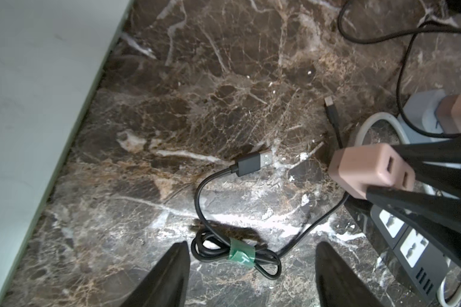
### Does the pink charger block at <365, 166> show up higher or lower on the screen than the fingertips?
higher

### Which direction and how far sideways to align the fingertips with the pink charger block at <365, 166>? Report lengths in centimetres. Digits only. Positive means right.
8.2

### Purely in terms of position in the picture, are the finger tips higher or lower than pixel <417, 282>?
higher

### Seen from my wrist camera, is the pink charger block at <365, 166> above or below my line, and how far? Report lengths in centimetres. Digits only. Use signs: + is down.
-0.9

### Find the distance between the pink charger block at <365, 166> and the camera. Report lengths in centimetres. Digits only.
14.1

